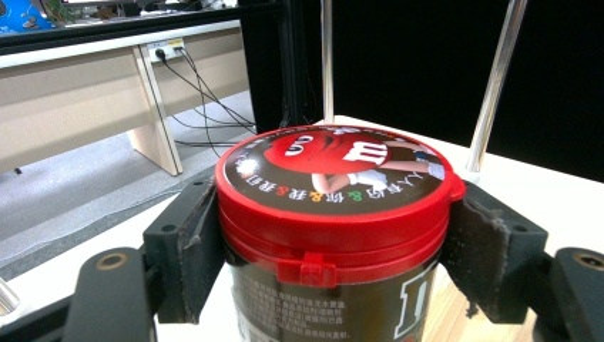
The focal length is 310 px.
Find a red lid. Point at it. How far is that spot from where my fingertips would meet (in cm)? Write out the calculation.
Where the fingertips would meet: pixel (328, 191), depth ≈ 11.4 cm
Red lid: pixel (338, 193), depth ≈ 7.2 cm
Forward = object depth - fingertip depth = 7.2 - 11.4 = -4.2 cm
Right of the fingertips ≈ -0.1 cm
Down from the fingertips ≈ -0.2 cm
Total distance = √(forward² + right² + down²) = √((-4.2)² + (-0.1)² + (-0.2)²) = 4.2 cm
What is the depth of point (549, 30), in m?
0.746
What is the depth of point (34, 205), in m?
1.424
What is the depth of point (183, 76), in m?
1.403
